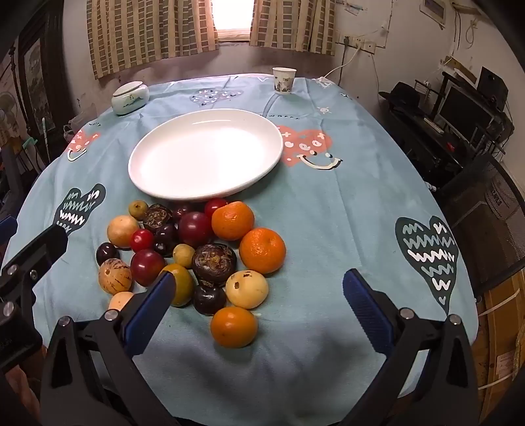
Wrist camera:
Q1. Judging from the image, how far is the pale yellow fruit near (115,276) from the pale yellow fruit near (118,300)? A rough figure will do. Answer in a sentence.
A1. The pale yellow fruit near (118,300) lies at a distance from the pale yellow fruit near (115,276) of about 3cm.

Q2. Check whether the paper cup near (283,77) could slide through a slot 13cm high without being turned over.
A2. yes

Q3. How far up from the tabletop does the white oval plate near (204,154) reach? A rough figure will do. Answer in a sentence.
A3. The white oval plate near (204,154) rises 3cm from the tabletop.

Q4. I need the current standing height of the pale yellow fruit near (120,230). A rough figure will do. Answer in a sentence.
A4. The pale yellow fruit near (120,230) stands 3cm high.

